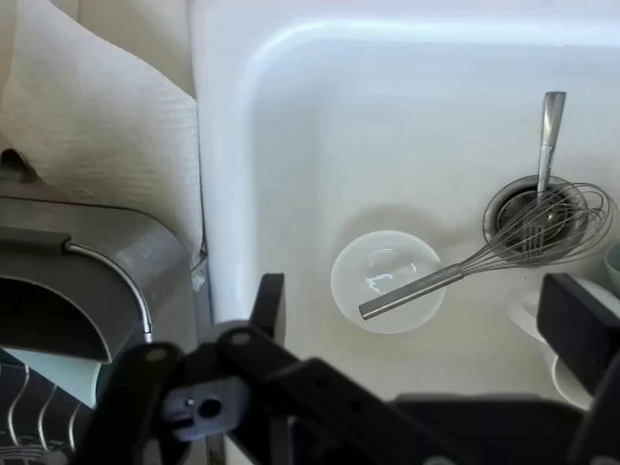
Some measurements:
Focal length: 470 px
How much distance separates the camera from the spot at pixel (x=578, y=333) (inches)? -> 5.2
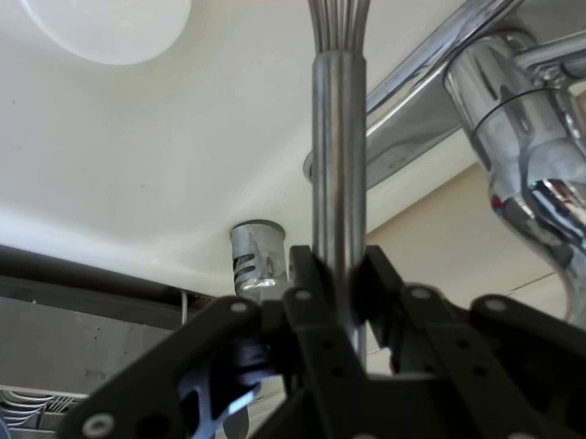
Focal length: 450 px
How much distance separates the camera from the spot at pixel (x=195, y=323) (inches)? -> 4.4
